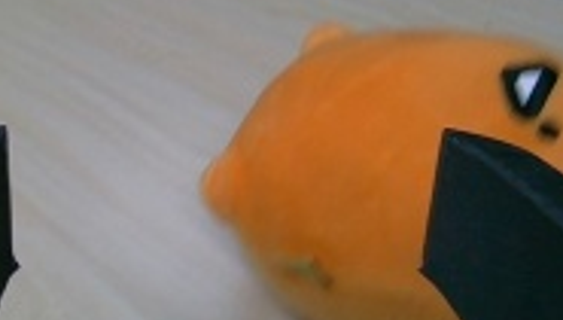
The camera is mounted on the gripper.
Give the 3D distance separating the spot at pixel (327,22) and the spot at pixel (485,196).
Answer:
Roughly 33.2 cm in a straight line.
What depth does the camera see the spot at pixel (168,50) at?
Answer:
Roughly 39.3 cm from the viewpoint.
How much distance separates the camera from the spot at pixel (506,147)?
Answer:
Somewhere near 10.0 cm.
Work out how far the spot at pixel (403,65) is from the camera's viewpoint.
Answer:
Around 21.6 cm.
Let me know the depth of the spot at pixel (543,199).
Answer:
That's 8.4 cm.
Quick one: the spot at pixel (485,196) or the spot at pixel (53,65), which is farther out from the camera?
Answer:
The spot at pixel (53,65) is farther.
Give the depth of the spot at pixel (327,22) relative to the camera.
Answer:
Around 41.4 cm.
